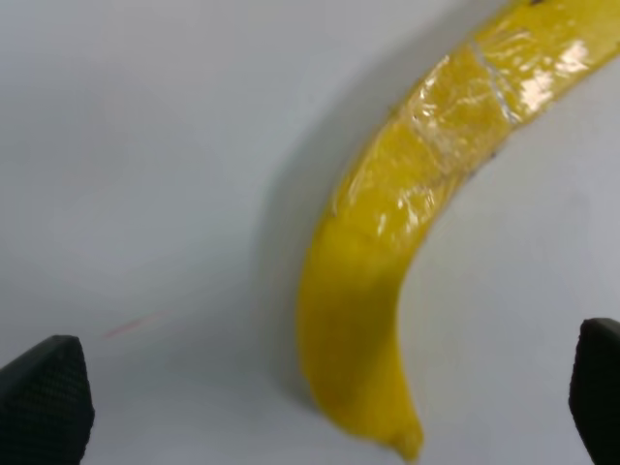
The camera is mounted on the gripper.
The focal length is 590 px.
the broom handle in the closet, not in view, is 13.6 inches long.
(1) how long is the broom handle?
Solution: The broom handle is 13.6 inches long.
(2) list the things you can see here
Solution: There's a yellow banana-shaped object, two black gripper fingertips, and a plain light surface with a faint reddish mark.
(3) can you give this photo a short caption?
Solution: A curved, shiny yellow object that looks like a banana lies on a pale surface between two black gripper tips.
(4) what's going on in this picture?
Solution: A close-up from a gripper's camera shows a yellow banana-shaped object with a glossy, tape-like covering on part of it, resting on a light grey surface.
(5) is the banana near (387,282) on the gripper's right side
Solution: Yes
